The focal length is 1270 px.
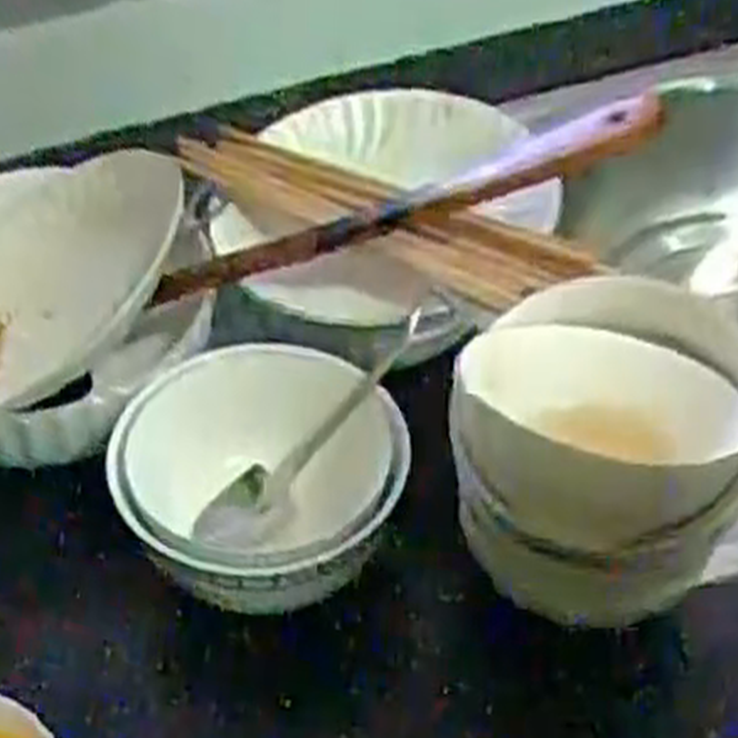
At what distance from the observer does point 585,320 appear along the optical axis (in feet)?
1.85

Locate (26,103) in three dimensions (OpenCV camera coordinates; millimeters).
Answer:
(-270, -208, 998)

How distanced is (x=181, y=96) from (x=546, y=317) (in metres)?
0.51

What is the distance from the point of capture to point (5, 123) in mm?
1029

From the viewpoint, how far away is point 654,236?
0.94 metres

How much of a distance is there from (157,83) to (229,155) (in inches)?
9.74

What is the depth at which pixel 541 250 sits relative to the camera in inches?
24.90

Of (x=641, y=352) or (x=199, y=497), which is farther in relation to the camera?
(x=199, y=497)

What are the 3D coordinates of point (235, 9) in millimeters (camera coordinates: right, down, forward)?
(-89, -236, 850)

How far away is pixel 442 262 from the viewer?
0.64 m

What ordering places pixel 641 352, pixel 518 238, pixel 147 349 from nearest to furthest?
pixel 641 352 < pixel 518 238 < pixel 147 349

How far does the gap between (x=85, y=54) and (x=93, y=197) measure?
25.7cm

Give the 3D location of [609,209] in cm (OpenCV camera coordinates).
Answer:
(16.7, -11.0, 91.6)

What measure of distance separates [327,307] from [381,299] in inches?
1.21

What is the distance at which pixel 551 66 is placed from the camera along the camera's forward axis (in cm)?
99.5

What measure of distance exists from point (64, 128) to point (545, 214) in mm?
475

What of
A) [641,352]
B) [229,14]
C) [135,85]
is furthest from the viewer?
[135,85]

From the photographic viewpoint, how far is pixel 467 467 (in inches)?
21.23

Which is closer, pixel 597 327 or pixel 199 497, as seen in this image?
pixel 597 327

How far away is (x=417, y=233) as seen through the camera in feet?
2.06

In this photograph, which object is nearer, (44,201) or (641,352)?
(641,352)

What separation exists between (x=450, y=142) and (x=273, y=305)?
20.1cm

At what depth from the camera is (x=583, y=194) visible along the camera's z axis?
901 mm
